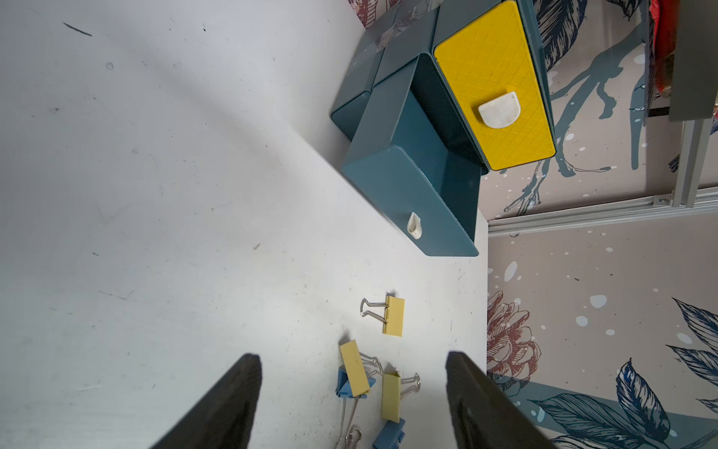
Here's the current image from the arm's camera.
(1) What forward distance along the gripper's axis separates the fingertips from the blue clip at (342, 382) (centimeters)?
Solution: 12.2 centimeters
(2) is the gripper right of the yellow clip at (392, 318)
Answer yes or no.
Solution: no
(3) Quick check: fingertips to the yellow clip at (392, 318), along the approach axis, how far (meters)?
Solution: 0.209 meters
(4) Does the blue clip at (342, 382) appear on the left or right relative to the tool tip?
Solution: left
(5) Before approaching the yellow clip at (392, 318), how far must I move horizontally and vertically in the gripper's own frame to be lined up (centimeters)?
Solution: right 5.7 centimeters, then down 20.5 centimeters
